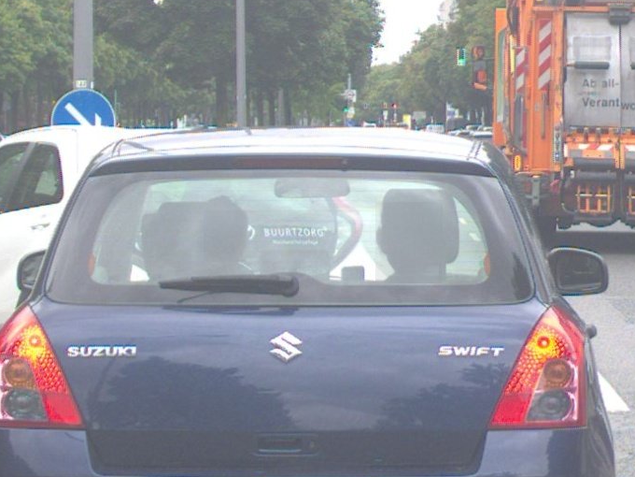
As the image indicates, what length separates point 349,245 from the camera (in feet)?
26.0

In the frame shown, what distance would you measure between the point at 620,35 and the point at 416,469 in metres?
30.2

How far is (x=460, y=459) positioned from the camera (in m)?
7.94

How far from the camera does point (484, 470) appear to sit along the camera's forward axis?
7936 mm

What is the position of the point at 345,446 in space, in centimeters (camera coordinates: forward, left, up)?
(792, -7, -51)

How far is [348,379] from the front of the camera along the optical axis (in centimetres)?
789

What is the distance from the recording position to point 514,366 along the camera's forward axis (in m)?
7.94

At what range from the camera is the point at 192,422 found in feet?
25.9

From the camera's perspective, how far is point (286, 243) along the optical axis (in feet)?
26.7

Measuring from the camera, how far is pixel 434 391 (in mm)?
7898

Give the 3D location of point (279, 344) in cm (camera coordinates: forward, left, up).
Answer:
(797, 9, -26)

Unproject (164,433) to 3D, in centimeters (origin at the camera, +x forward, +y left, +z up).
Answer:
(792, 38, -48)

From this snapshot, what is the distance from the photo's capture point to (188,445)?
7920 millimetres
